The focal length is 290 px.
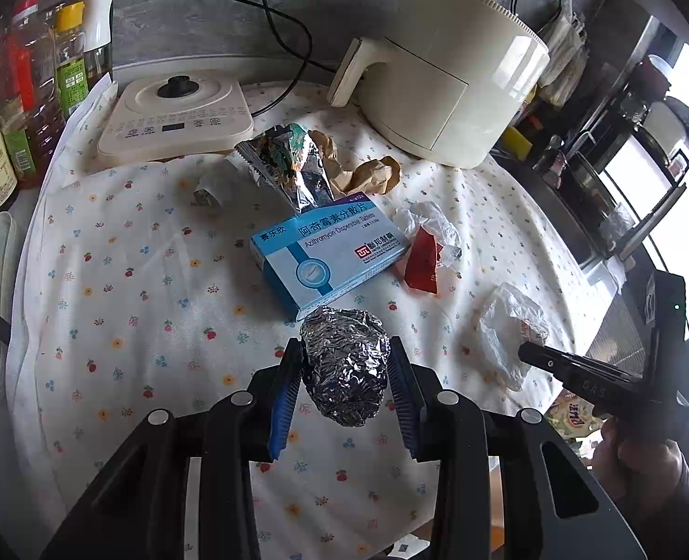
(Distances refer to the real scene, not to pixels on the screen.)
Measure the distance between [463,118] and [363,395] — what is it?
35.5 cm

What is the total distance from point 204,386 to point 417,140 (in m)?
0.358

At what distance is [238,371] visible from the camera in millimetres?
158

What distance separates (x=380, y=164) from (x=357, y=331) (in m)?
0.199

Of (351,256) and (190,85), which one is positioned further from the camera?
(190,85)

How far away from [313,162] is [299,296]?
11.9 centimetres

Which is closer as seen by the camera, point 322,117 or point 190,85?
point 190,85

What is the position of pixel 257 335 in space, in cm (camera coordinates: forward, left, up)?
(17.4, 5.5, -3.6)

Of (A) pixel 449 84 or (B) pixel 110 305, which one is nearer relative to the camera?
(B) pixel 110 305

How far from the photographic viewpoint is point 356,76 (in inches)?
12.05

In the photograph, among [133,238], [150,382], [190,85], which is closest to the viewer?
[150,382]

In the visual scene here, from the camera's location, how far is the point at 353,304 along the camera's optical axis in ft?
0.688

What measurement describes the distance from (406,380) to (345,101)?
14.81 inches

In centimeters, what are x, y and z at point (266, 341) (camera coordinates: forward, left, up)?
(17.4, 4.9, -3.9)

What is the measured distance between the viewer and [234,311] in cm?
17.7

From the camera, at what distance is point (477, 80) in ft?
0.828

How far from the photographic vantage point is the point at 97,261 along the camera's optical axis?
15.4 cm

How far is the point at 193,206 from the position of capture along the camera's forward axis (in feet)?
0.684

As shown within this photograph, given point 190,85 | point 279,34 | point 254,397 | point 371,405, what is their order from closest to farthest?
1. point 254,397
2. point 371,405
3. point 190,85
4. point 279,34

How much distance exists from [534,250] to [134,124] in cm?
52.9

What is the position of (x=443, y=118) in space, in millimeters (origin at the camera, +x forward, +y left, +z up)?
(303, -125, 202)

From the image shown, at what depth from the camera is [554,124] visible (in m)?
0.572

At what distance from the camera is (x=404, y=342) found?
7.75 inches
